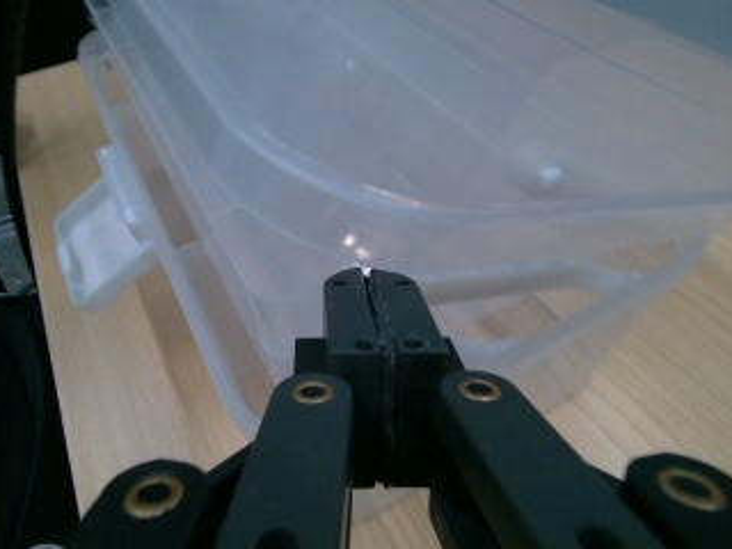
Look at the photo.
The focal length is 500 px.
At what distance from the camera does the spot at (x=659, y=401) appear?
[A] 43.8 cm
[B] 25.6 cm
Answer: B
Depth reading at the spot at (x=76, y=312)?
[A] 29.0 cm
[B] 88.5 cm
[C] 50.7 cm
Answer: A
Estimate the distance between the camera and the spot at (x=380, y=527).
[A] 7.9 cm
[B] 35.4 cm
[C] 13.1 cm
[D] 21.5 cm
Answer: D
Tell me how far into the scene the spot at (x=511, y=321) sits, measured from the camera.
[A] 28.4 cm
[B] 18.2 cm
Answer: A
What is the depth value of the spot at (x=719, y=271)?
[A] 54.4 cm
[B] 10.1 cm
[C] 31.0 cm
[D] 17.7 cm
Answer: C
